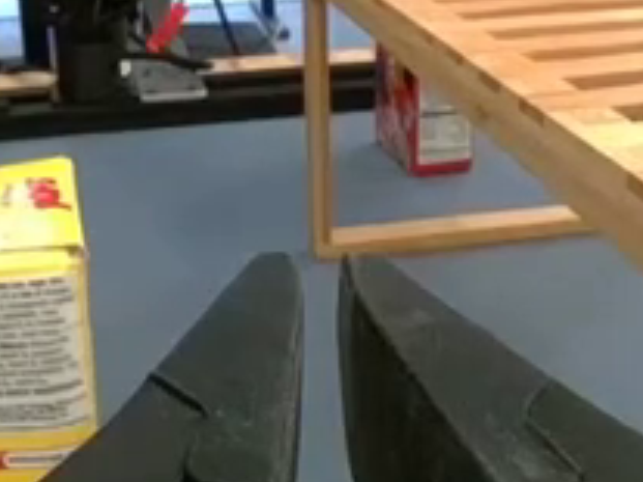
Along the camera's viewing axis, the spot at pixel (302, 228) is 59.7 centimetres out.
The depth of the spot at pixel (448, 340) is 8.5 centimetres.
Measured in 3D, the distance from the spot at pixel (302, 228) to the spot at pixel (287, 430) is 52.6 centimetres.
